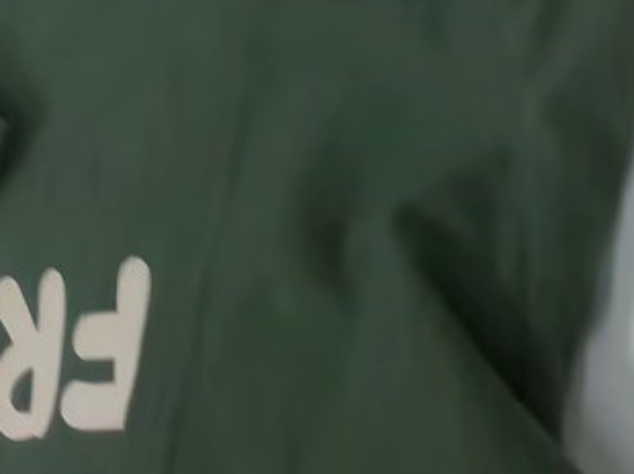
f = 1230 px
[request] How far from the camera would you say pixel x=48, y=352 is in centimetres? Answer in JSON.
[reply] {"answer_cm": 35.7}
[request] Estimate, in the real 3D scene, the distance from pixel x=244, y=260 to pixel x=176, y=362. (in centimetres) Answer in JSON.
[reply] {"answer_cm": 3.4}
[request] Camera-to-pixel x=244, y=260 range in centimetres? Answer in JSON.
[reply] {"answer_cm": 31.1}
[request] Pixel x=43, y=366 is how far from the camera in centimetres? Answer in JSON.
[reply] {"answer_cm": 35.6}
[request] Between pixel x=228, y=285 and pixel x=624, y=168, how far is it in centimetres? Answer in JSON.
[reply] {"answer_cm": 10.5}
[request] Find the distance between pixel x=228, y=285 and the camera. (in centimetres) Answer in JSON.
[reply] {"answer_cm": 31.3}
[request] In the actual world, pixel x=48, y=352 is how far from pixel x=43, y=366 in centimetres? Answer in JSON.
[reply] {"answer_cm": 0.4}
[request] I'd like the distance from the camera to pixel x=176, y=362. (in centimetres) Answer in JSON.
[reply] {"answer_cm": 32.1}
